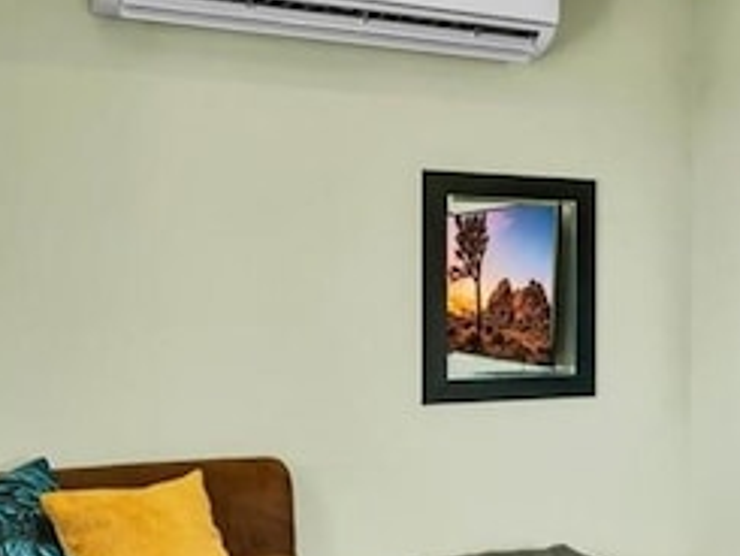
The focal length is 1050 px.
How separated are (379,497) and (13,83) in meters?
1.67

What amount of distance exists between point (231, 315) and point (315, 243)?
0.35 metres

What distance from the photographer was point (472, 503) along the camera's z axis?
3.57 meters

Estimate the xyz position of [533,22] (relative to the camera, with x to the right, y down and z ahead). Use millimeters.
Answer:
(529, -820, 3335)

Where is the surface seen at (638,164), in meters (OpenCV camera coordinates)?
(1.00, -0.42, 3.81)

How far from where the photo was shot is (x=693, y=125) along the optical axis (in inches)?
152

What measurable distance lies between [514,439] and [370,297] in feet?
2.38

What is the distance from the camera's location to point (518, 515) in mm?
3624

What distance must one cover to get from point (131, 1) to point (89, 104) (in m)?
0.33

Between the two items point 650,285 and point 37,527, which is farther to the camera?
point 650,285

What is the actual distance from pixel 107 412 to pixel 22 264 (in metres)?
0.49

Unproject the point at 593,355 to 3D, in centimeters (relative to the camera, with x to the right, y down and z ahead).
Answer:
(81, 28, 373)

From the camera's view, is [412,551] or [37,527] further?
[412,551]

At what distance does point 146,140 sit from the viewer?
3248mm

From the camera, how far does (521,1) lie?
330 cm

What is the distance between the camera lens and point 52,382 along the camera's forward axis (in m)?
3.16

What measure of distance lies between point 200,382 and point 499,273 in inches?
41.8

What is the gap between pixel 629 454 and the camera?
12.4 feet

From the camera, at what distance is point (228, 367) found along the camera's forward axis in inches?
131

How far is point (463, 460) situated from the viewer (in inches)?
140

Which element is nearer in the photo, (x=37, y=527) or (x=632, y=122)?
(x=37, y=527)
